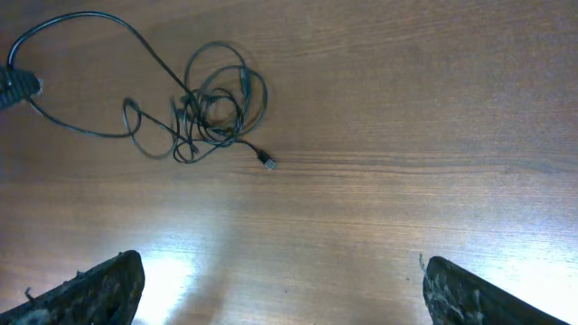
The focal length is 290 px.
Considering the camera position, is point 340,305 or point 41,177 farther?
point 41,177

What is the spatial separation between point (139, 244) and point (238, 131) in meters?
0.307

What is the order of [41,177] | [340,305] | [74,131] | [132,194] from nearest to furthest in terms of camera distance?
[340,305] → [132,194] → [74,131] → [41,177]

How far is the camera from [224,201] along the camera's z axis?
48.9 cm

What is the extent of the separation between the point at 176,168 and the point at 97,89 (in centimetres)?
24.0

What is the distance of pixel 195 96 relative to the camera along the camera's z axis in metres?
0.493

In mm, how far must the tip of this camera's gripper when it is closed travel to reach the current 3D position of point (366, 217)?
340

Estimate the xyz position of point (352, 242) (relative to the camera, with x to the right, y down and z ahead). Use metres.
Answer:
(0.095, 0.116, 0.421)

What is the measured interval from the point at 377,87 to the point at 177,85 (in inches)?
13.08

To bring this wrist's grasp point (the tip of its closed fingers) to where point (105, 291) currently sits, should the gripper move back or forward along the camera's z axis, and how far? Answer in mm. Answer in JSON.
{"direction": "back", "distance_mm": 23}

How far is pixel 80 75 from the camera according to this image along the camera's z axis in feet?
1.911

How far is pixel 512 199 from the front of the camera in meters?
0.352

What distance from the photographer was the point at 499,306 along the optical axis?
0.216 feet

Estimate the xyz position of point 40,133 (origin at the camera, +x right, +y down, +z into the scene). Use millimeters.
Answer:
(-540, -63, 635)

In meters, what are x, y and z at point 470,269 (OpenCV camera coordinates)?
(0.237, 0.138, 0.373)

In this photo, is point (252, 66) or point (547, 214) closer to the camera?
point (547, 214)

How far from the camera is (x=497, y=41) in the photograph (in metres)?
0.347

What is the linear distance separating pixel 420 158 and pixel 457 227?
100mm

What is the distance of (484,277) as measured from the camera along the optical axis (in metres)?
0.369

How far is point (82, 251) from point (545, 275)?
792 mm

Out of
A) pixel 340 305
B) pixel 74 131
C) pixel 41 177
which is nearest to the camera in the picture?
pixel 340 305

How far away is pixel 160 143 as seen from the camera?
20.69 inches

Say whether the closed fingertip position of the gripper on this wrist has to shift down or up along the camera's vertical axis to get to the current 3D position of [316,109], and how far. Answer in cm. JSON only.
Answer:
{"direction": "up", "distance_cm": 11.0}

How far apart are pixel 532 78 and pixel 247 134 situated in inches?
14.79

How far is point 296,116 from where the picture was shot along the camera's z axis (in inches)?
17.20

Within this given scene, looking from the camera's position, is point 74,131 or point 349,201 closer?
point 349,201

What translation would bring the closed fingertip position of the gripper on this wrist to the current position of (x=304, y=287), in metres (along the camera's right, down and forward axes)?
(0.029, 0.160, 0.357)
